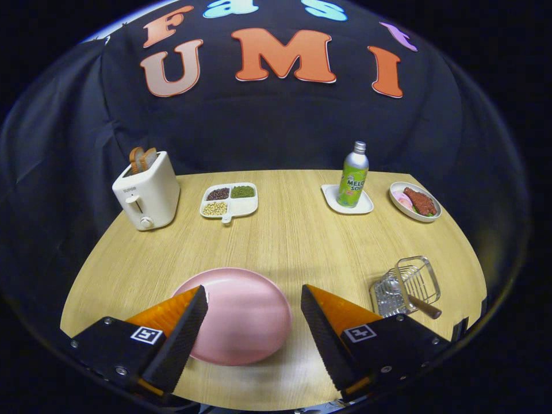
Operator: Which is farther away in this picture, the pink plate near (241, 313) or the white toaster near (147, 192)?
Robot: The white toaster
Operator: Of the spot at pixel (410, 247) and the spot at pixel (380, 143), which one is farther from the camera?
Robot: The spot at pixel (380, 143)
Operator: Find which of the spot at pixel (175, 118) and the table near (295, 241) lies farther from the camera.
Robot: The spot at pixel (175, 118)
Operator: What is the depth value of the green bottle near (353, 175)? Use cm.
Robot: About 41.5 cm
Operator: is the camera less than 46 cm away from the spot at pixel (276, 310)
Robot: Yep
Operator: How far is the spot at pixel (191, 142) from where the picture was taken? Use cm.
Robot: About 68.7 cm
